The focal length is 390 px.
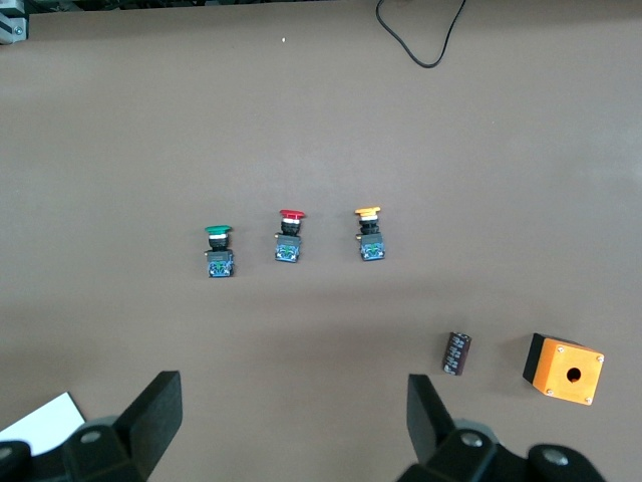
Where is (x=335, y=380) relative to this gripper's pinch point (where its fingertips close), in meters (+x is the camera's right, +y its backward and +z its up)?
(0.030, -0.465, -0.163)

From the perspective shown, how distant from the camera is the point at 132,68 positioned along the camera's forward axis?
60.7 centimetres

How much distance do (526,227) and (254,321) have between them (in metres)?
0.458

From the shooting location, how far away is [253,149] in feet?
2.003

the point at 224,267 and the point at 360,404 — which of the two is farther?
the point at 360,404

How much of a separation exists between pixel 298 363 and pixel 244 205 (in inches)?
10.54

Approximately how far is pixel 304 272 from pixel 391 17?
1.377 ft

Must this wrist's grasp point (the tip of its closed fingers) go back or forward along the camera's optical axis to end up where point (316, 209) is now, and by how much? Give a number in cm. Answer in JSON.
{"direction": "forward", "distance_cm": 45.1}

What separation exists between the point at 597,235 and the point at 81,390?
2.864 ft

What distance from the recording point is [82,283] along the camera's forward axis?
0.626 metres

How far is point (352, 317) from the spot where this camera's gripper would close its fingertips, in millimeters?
466

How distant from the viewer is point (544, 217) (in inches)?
24.01

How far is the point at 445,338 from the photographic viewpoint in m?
0.622

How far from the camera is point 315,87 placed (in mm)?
604

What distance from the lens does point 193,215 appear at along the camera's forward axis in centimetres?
61.8

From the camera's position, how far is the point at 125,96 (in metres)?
0.609

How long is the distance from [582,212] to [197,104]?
0.631m

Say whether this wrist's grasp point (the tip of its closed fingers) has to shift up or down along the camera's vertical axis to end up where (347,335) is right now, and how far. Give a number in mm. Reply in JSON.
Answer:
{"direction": "down", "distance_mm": 90}

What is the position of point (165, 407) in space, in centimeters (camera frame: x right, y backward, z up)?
(-5.5, -13.4, -5.7)

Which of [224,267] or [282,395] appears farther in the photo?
[282,395]

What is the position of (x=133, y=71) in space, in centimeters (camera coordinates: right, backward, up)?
(-29.9, -60.7, 26.9)

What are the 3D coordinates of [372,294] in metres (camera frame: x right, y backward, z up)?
(0.078, -0.620, -0.083)

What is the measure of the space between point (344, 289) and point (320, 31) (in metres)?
0.405

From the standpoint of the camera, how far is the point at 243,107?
0.607m
